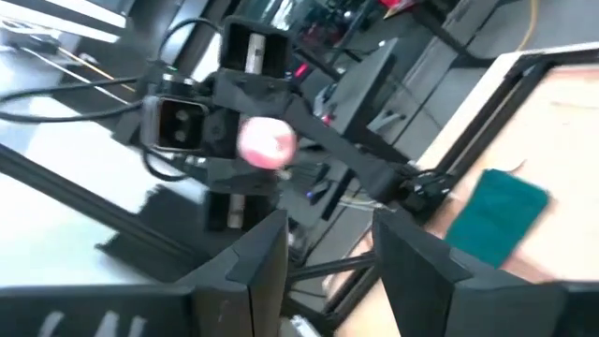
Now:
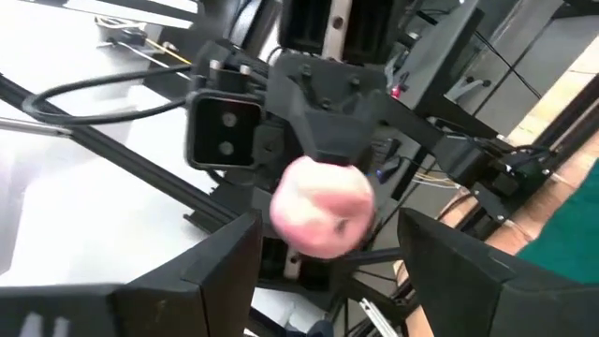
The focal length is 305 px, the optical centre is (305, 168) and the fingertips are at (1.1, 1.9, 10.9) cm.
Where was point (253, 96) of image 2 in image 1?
[197, 99]
